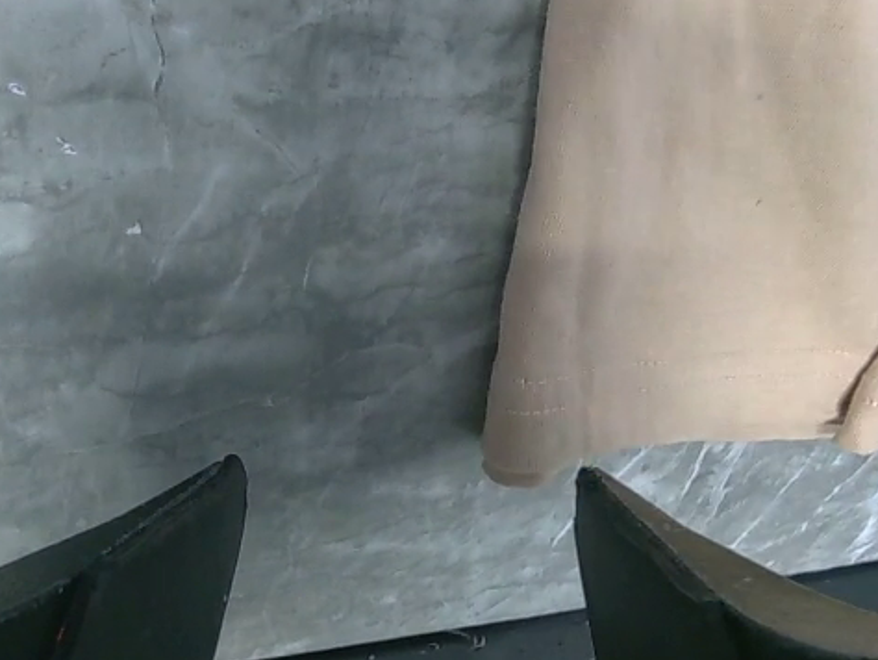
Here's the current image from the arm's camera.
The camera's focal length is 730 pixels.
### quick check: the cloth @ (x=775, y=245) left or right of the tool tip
right

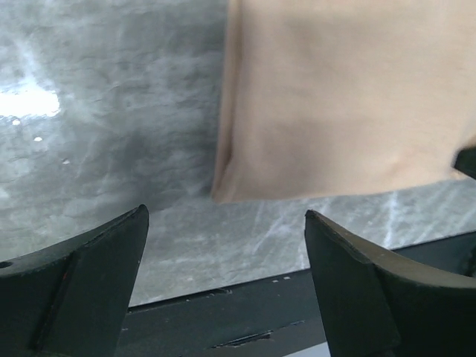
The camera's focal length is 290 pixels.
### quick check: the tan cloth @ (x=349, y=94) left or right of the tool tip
right

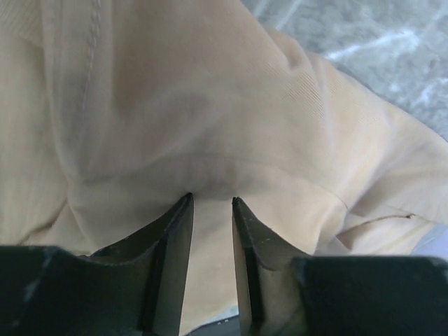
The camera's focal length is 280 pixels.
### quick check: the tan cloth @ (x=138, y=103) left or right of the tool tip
left

